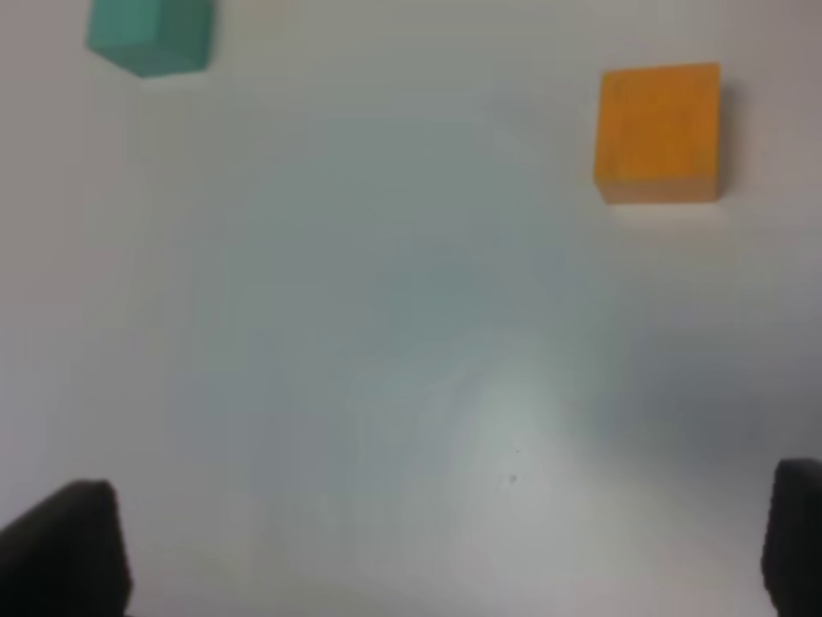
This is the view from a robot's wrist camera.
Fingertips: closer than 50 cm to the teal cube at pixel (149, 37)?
yes

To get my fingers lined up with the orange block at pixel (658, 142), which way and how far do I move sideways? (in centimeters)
right 8.2 cm

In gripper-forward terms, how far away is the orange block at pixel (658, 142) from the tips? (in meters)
around 0.172 m

